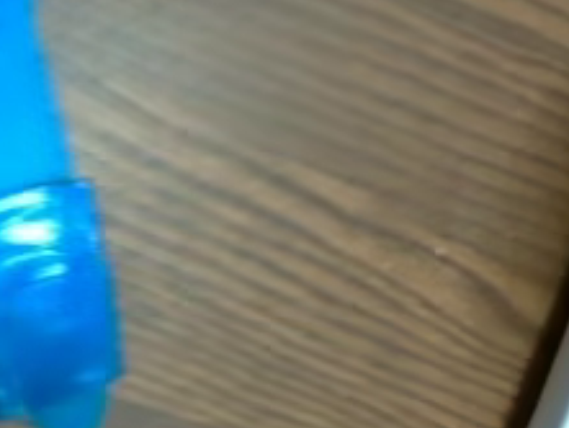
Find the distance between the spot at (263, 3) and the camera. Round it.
About 22 cm
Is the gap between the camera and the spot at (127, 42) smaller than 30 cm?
Yes
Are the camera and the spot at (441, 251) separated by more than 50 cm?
No
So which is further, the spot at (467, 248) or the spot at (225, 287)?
The spot at (467, 248)
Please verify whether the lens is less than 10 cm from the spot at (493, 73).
No
